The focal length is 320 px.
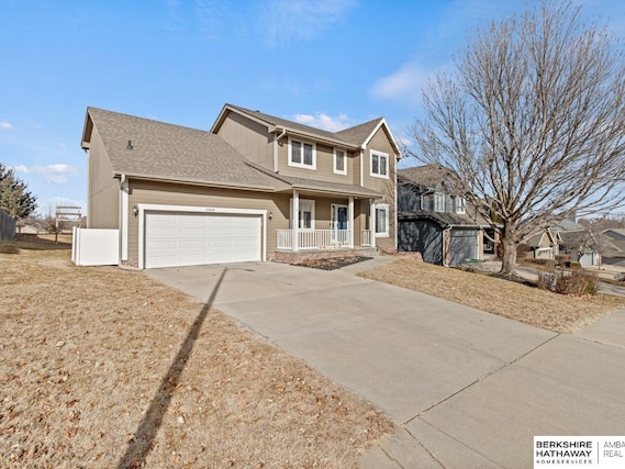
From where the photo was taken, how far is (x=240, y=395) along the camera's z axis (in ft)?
11.2

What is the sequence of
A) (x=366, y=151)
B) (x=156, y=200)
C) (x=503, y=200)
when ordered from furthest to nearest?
(x=366, y=151), (x=503, y=200), (x=156, y=200)

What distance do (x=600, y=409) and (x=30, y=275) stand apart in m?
11.5

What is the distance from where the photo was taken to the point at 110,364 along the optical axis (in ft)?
12.8

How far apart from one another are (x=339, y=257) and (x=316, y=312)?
8332mm

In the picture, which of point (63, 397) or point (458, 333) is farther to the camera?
point (458, 333)

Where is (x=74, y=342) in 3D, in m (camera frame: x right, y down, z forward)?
(-3.38, 1.53, 4.44)

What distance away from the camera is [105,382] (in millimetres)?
3497

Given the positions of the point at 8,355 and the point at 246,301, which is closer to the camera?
the point at 8,355

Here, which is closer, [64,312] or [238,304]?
[64,312]

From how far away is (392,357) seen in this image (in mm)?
4734

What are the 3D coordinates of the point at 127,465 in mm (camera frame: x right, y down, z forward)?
(-1417, 1770, 2408)

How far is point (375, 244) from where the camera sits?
18.1 meters

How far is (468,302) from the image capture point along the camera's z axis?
8435 millimetres

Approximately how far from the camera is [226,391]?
137 inches

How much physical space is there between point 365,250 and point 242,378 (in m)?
12.9

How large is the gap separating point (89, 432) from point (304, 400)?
1.99 metres

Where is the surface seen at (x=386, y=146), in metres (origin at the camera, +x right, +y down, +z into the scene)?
(4.52, -5.40, 19.48)

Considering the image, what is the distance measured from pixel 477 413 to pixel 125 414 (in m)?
3.58

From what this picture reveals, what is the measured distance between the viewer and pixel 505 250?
15.1 metres

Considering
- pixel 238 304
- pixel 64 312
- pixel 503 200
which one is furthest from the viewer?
pixel 503 200

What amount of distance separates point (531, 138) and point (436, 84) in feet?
15.6

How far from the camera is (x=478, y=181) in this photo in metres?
14.7
